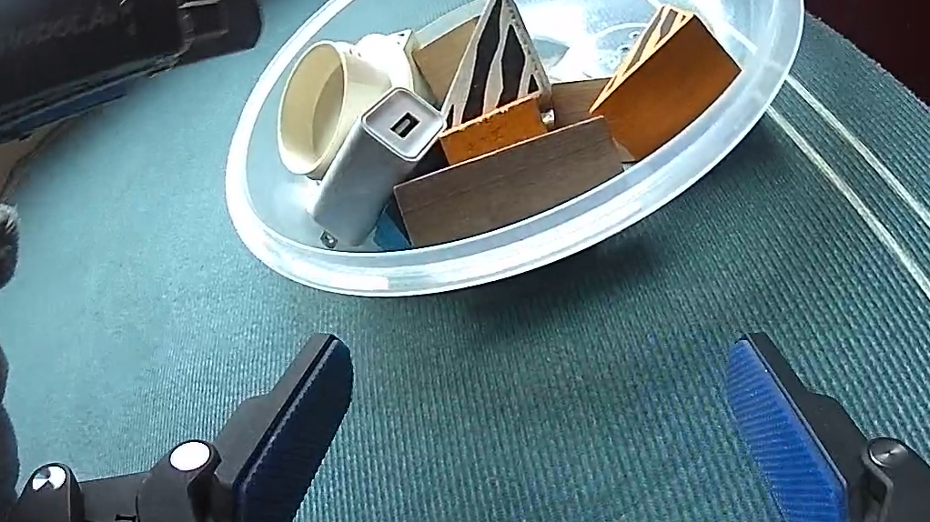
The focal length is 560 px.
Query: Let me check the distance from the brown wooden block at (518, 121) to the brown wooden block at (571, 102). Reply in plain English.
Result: approx 0.022 metres
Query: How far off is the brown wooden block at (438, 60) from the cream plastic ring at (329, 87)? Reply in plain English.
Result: Best guess: 0.043 metres.
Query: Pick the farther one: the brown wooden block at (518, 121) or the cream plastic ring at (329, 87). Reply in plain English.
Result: The cream plastic ring is the farther one.
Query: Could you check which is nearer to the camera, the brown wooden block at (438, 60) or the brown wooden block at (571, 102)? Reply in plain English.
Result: The closer one is the brown wooden block at (571, 102).
